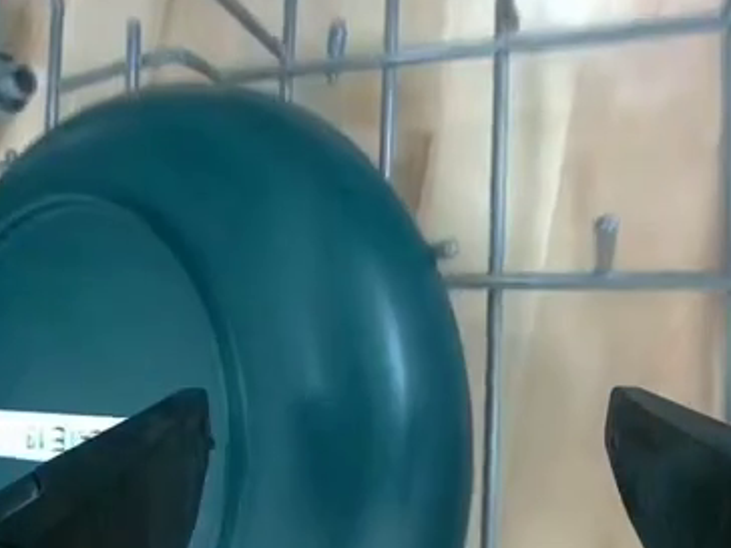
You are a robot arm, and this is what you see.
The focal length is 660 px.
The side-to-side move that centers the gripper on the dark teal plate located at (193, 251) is 4.9cm left.
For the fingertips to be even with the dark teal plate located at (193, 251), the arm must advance 4.3cm.
